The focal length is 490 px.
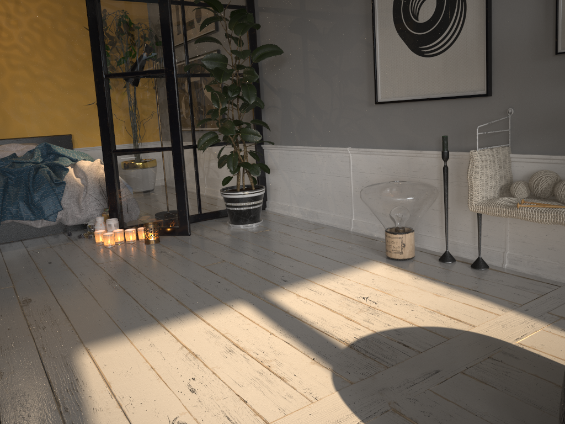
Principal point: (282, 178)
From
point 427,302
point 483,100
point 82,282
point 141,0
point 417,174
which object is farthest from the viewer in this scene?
point 141,0

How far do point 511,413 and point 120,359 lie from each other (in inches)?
51.8

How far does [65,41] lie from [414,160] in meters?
4.74

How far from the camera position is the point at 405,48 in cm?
289

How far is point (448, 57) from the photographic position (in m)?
2.65

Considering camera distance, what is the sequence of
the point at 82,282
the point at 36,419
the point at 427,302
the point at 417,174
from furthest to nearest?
the point at 417,174 > the point at 82,282 > the point at 427,302 > the point at 36,419

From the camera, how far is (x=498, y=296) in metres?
2.17

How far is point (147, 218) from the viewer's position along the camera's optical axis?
12.1 feet

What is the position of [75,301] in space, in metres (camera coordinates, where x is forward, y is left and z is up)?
(2.44, 1.04, -0.61)

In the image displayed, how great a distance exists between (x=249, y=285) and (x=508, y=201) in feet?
4.30

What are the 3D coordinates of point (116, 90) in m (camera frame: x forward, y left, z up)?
(3.58, 1.22, 0.64)

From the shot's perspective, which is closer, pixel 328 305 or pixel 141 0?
pixel 328 305

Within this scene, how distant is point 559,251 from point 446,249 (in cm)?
56

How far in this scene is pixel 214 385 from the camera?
5.21 ft

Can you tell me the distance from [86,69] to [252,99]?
3429 mm

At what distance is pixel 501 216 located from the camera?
2189 mm

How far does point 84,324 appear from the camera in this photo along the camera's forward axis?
7.04 ft

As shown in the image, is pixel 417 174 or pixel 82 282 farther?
pixel 417 174

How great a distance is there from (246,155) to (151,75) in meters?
0.96

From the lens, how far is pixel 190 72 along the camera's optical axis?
399 centimetres

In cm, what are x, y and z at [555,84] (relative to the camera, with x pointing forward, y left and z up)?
(222, -124, 43)

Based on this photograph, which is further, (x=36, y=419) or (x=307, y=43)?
(x=307, y=43)

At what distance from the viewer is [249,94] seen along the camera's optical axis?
139 inches
